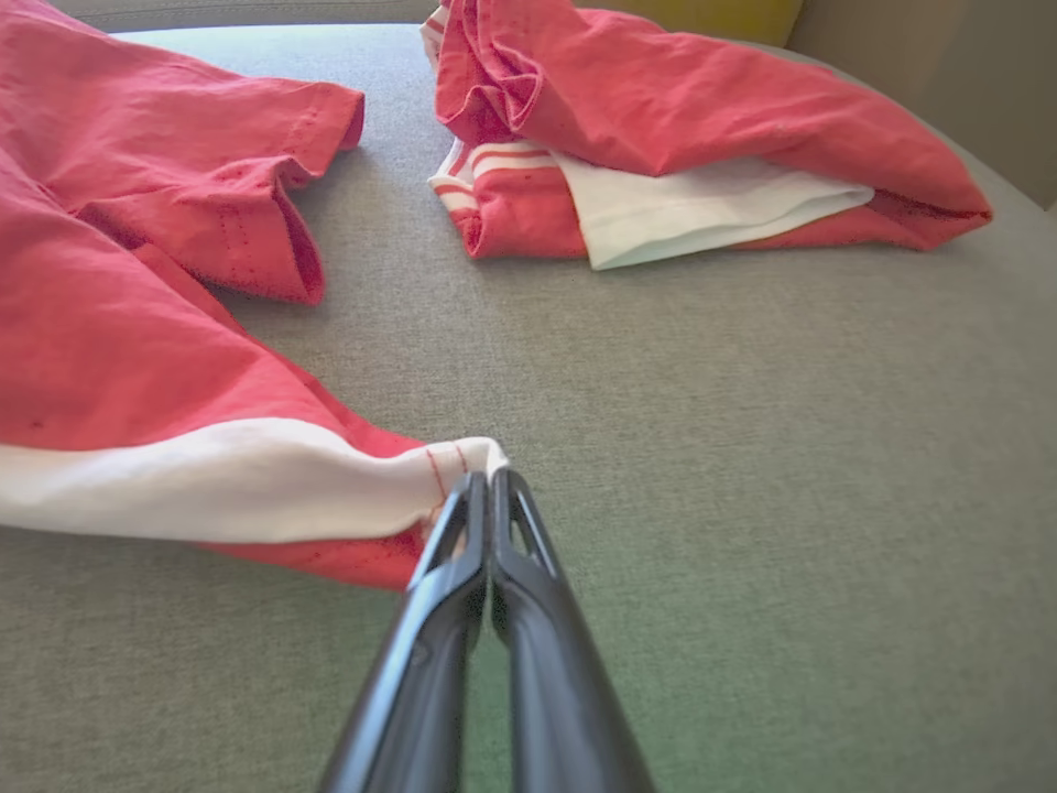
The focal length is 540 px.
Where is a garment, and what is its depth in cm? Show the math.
Location: (747, 108)
Edges: (455, 134), (934, 134)
Apparent size = 934 − 455 = 479 px
True size ≈ 19.8 cm
Depth = focal length × true size ÷ apparent size = 540 × 19.8 ÷ 479 = 22.3 cm
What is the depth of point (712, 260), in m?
0.201
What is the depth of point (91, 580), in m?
0.125
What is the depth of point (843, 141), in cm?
20.1
